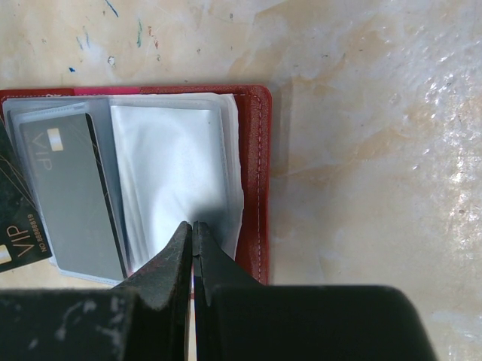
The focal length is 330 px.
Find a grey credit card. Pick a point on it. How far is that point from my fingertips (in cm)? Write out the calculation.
Where the fingertips would meet: at (194, 227), depth ≈ 14.9 cm
Grey credit card: at (62, 159), depth ≈ 15.8 cm
Forward = object depth - fingertip depth = 15.8 - 14.9 = 0.9 cm
Right of the fingertips ≈ -6.5 cm
Down from the fingertips ≈ -3.2 cm
Straight-line distance = √(forward² + right² + down²) = √(0.9² + (-6.5)² + (-3.2)²) = 7.3 cm
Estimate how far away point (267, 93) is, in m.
0.12
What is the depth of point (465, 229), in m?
0.11
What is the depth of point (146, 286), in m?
0.08
